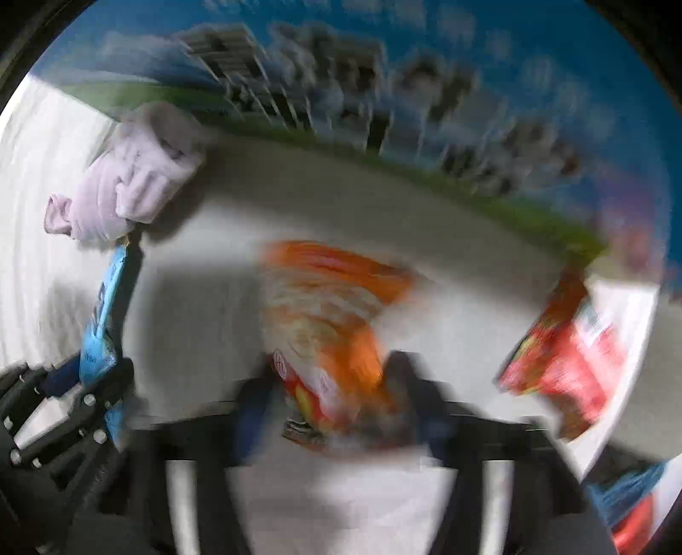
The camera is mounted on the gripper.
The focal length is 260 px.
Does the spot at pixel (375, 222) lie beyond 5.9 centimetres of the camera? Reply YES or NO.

YES.

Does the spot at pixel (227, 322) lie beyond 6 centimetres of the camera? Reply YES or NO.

YES.

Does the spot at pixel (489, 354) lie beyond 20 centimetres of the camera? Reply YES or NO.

NO.

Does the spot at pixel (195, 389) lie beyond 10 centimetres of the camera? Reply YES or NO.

YES.

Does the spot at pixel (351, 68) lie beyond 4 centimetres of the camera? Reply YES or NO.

YES.

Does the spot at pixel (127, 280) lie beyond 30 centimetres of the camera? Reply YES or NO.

NO.

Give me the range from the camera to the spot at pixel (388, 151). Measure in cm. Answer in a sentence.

The camera is separated from the spot at pixel (388, 151) by 12.7 centimetres.

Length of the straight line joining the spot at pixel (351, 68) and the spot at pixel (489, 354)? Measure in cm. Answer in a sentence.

A string stretched from the spot at pixel (351, 68) to the spot at pixel (489, 354) would measure 17.4 centimetres.

